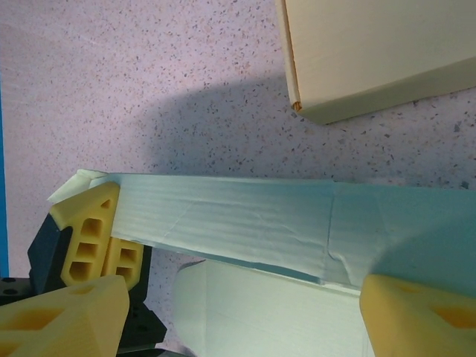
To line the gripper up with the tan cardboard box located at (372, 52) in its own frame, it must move 6.6cm up.
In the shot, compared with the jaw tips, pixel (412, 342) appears lower.
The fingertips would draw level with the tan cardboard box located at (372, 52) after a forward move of 8.8cm.
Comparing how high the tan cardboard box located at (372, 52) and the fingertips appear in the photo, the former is higher.
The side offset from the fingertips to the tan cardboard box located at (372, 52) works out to 6.4cm right.
